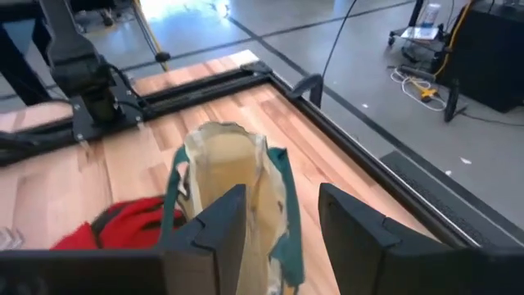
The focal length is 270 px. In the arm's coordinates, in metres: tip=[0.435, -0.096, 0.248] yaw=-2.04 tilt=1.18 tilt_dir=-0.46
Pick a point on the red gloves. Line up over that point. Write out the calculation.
Red gloves: pixel (123, 223)
Going straight down, the gripper lands: below the picture
Error right in the picture ≈ -0.186 m
Error up in the picture ≈ 0.111 m
Picture right, in the arm's axes = (cos(yaw), sin(yaw)) = (cos(-2.04), sin(-2.04)) = (-0.452, -0.892)
Picture up, in the arm's axes = (-sin(yaw), cos(yaw)) = (0.892, -0.452)
Move = error right * picture right + error up * picture up = -0.186 * (-0.452, -0.892) + 0.111 * (0.892, -0.452) = (0.183, 0.116) m
New position = tip + move = (0.435, -0.096) + (0.183, 0.116) = (0.618, 0.020) m
Length of the move = sqrt(0.183^2 + 0.116^2) = 0.217 m
Lined up already (within 0.02 m)? 0.217 >= 0.02, so no
